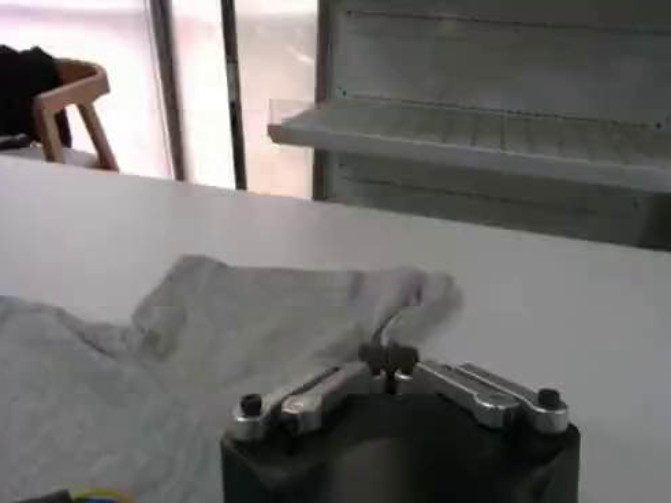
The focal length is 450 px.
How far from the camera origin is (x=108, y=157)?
1.52 metres

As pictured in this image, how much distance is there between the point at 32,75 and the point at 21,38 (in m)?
0.43

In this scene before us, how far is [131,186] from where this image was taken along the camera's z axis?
0.43 metres

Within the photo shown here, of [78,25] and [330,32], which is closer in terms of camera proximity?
[330,32]

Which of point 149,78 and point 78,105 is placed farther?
point 149,78

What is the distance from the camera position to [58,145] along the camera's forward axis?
4.259 ft

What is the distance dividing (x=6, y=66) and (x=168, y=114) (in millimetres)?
494

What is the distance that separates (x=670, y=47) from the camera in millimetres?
966

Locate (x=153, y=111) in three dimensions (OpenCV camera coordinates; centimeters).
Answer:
(-69.6, -53.8, 181.2)

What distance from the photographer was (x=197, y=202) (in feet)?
1.27

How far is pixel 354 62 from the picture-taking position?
1.21 meters

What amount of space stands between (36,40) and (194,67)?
0.70 m

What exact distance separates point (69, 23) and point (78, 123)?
0.35 metres

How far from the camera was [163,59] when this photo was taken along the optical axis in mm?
1664

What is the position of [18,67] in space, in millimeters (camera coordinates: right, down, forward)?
(-1036, -601, 1579)

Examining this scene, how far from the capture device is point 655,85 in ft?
3.29

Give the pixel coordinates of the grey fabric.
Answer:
[274,328]
